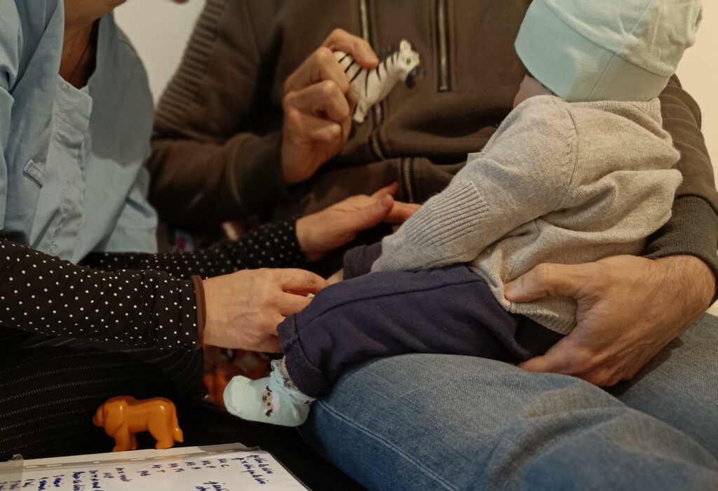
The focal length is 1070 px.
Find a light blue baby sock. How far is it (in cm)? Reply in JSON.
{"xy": [268, 399], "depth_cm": 98.2}
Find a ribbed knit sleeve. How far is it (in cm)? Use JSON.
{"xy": [491, 192], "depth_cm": 91.5}
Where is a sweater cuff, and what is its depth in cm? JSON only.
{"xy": [200, 309], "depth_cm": 99.6}
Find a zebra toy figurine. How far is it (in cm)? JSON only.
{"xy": [378, 77], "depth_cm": 110.7}
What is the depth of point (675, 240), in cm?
98.1
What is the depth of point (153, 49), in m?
1.593
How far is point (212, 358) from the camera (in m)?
1.345
